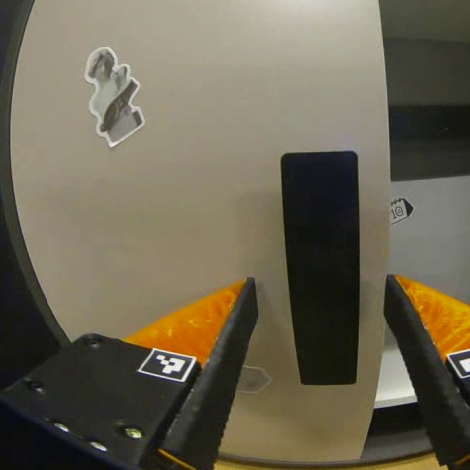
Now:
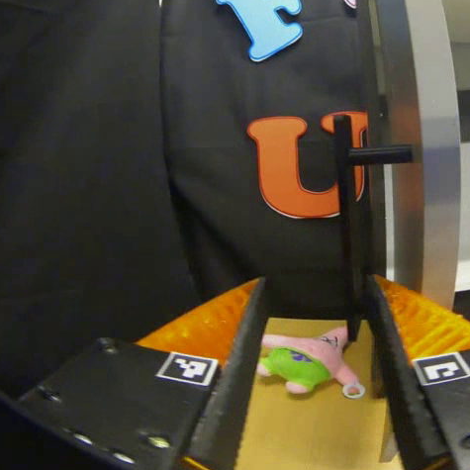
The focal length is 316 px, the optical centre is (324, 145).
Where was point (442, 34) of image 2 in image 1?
moved
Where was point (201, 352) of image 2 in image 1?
on the gripper
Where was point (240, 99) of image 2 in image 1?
hidden
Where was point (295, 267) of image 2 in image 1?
hidden
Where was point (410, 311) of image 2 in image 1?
on the gripper
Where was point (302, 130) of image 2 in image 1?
hidden
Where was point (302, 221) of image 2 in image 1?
hidden
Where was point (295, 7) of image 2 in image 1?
hidden
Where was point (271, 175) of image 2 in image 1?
hidden
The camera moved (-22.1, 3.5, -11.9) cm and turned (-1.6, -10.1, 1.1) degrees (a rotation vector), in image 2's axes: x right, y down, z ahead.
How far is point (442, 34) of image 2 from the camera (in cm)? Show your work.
Match in image 1: it moved, so can't triangulate
Depth ≈ 13.8 cm
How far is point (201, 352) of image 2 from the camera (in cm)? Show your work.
Match in image 1: it moves with the camera, so can't triangulate
Depth ≈ 7.7 cm
